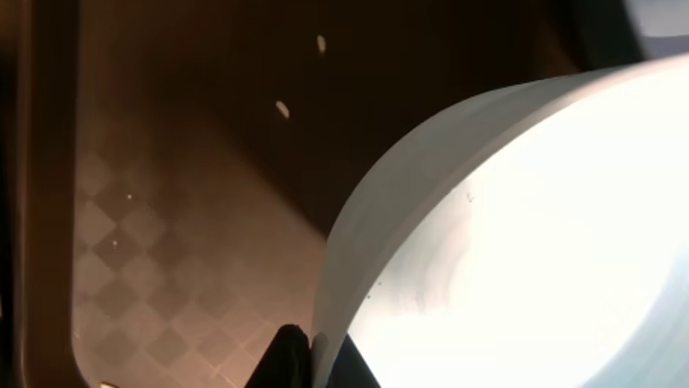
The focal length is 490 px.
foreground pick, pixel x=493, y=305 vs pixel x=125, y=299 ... Pixel x=493, y=305.
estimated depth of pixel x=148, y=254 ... 6.5 inches.
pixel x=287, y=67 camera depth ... 6.8 inches.
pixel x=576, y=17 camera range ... 7.3 inches.
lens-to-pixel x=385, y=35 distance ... 7.1 inches.
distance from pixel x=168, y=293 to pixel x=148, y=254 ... 0.6 inches.
